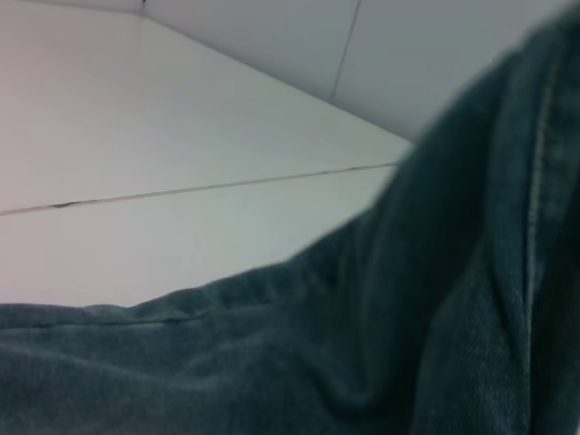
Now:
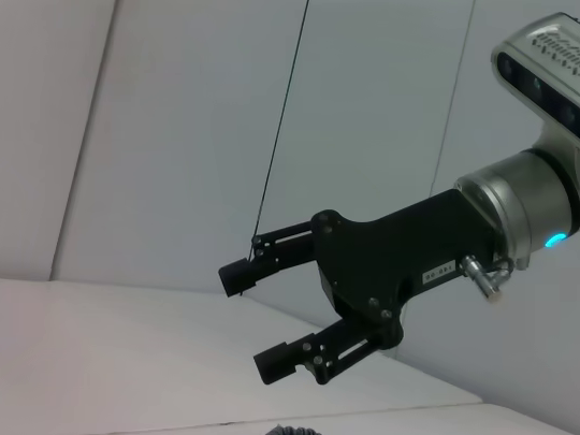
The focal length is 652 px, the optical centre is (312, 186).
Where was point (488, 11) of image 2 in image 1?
out of view
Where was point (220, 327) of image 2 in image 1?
[92, 53]
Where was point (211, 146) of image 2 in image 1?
out of view
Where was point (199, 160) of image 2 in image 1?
out of view
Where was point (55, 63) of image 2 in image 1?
out of view
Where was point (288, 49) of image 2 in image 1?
out of view
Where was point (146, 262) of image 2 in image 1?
out of view
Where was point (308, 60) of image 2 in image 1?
out of view
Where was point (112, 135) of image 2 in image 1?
out of view
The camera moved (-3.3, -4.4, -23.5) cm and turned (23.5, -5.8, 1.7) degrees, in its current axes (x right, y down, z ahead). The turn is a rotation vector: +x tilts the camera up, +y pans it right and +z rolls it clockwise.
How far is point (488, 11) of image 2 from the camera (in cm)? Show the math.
In image 1: out of view, so can't triangulate
Estimated depth ≈ 106.7 cm
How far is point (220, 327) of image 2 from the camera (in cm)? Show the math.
In image 1: (92, 53)
Lens distortion: small
With the camera's turn undone = (92, 53) rotated by (-23.5, 5.8, -1.7) degrees = (164, 330)
Parallax in x = 164 - 220 = -56 px
Pixels from centre = 164 - 312 = -148 px
Depth = (focal length · move right - pixels from centre · move ahead) / parallax = (652 · (-3.3) - (-148) · (-23.5)) / (-56) = (-2151.6 - 3478) / (-56) = -5629.6 / (-56) = 100.5 cm
